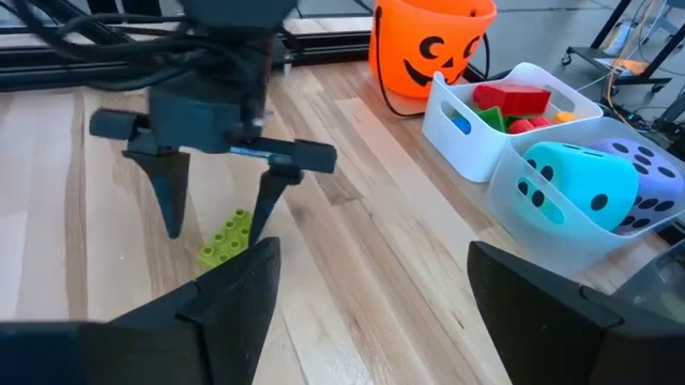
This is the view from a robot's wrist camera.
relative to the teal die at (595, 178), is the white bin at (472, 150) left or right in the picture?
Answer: left
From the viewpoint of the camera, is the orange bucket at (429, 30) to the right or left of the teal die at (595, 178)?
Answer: left
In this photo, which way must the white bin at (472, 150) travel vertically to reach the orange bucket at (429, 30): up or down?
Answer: up
